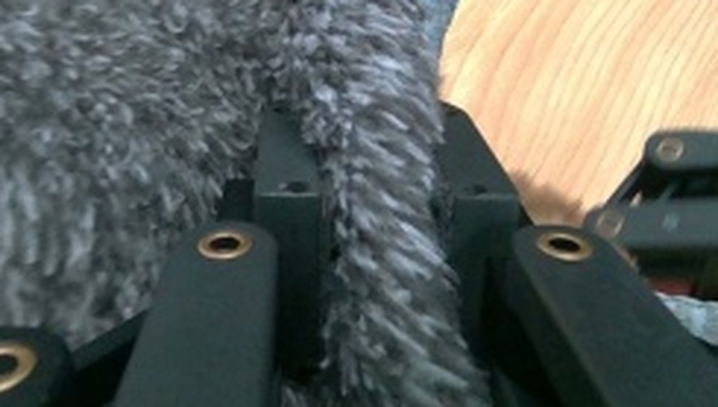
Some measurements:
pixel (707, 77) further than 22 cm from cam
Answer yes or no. Yes.
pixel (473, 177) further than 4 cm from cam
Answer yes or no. Yes.
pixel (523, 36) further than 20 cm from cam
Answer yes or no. Yes.
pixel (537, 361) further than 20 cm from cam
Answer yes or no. No.
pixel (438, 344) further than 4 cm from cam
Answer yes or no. Yes.
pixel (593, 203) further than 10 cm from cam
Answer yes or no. Yes.
